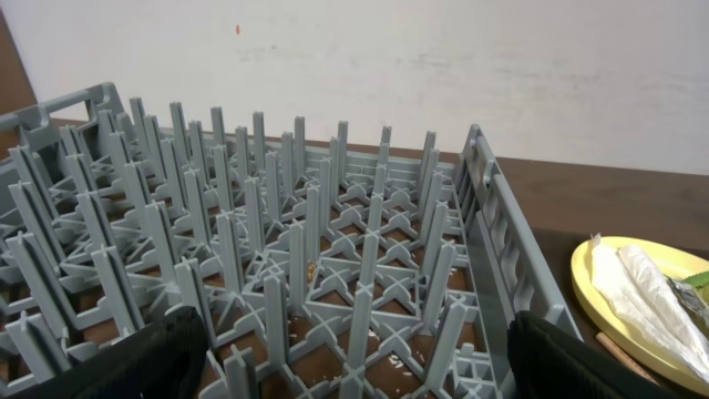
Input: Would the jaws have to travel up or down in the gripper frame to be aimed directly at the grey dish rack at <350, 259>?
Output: down
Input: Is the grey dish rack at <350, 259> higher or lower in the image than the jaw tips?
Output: higher
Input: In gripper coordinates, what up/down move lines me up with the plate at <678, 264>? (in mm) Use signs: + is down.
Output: 150
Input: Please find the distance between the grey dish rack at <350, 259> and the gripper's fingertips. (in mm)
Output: 262
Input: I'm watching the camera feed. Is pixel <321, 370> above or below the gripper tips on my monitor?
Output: below
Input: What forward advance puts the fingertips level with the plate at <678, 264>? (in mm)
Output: 233
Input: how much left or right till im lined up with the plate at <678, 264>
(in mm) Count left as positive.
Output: -334
